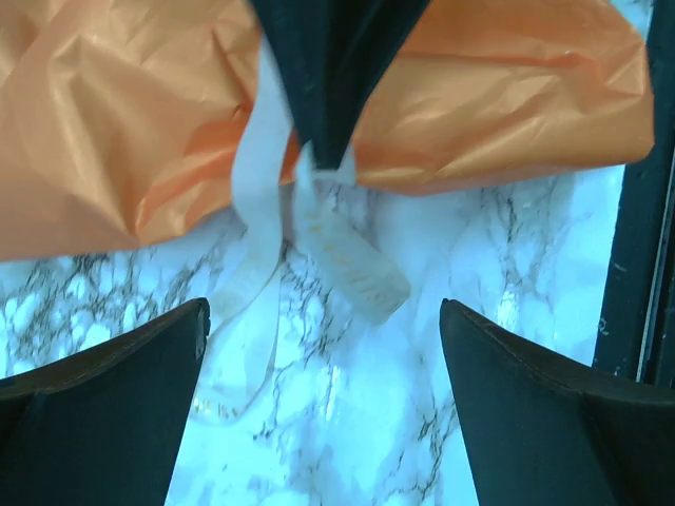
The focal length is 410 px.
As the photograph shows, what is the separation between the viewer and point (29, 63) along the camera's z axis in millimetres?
222

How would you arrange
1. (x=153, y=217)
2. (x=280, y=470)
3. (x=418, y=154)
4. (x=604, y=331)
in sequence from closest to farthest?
(x=418, y=154)
(x=153, y=217)
(x=604, y=331)
(x=280, y=470)

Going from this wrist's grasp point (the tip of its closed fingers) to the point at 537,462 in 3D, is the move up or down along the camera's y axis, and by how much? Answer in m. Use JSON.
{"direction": "down", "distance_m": 0.020}

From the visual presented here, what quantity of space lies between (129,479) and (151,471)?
0.011 metres

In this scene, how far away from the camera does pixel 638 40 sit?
20.9cm

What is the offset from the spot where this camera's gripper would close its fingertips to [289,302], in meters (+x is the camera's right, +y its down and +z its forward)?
(-0.031, 0.013, 0.154)

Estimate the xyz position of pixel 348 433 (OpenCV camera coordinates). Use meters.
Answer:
(0.006, 0.125, 0.294)

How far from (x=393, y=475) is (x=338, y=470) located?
40 millimetres

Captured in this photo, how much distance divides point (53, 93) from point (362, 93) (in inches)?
7.28

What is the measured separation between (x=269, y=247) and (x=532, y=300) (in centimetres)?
18.9

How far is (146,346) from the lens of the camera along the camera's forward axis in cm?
10.2

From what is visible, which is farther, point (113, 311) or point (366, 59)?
point (113, 311)

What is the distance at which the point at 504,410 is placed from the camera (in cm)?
9.3

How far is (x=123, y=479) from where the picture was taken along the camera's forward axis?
0.302 ft

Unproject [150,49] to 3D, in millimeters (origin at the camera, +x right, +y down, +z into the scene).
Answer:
(-106, -117, 228)

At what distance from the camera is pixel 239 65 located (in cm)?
24.2

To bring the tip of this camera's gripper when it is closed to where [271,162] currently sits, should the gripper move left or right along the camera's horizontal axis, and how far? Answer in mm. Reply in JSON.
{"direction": "left", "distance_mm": 29}

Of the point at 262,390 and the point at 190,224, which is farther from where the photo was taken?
the point at 262,390

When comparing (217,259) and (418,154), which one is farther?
(217,259)

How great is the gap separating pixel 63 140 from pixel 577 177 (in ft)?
1.058

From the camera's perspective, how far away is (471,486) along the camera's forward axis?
282 millimetres

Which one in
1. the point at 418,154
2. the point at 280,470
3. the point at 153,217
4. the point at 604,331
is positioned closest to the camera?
the point at 418,154

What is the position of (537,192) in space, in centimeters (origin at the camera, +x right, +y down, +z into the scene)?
(13.6, -4.5, 28.3)

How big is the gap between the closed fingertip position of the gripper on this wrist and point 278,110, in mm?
109

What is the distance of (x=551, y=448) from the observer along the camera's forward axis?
7.3 centimetres

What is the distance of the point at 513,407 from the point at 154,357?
0.088 m

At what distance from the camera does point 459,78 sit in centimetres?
21.7
